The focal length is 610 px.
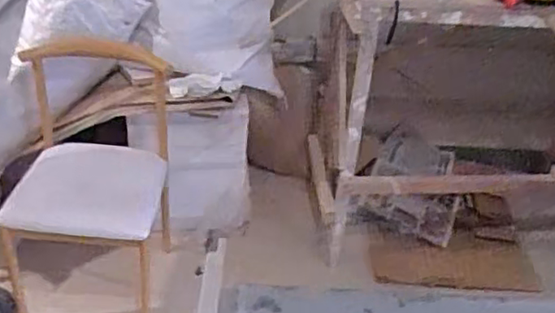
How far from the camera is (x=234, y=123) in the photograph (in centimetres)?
175.9

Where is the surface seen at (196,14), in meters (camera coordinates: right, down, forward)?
(-0.223, -0.390, 1.662)

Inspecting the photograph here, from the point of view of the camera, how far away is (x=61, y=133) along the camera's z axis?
176.6cm

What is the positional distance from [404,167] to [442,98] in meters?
0.297

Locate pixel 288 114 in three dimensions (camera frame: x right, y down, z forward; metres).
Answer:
(0.038, -0.141, 2.031)

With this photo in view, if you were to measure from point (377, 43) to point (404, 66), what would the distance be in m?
0.485

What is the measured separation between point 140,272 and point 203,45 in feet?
2.330

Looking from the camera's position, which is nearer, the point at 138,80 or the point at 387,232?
the point at 138,80

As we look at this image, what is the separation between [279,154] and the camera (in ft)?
7.196

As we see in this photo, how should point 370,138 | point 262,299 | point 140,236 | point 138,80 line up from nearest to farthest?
point 262,299 → point 140,236 → point 138,80 → point 370,138

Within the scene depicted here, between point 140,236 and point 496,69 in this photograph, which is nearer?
point 140,236

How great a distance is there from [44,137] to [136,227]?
0.474 meters

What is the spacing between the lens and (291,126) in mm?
2065

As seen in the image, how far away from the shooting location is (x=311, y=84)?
2066mm

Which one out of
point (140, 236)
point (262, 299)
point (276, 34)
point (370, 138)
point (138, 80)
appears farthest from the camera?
point (370, 138)

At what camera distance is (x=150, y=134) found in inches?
68.91

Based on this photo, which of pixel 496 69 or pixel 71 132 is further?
pixel 496 69

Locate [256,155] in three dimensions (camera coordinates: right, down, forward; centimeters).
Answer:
(-7.7, -0.4, 224.1)

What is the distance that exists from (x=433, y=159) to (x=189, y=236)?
3.272 ft

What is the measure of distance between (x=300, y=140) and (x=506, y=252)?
0.840 m

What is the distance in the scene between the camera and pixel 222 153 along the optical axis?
185.8 centimetres

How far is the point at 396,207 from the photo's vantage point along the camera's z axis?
2.084m

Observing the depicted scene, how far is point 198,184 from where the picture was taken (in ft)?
6.415
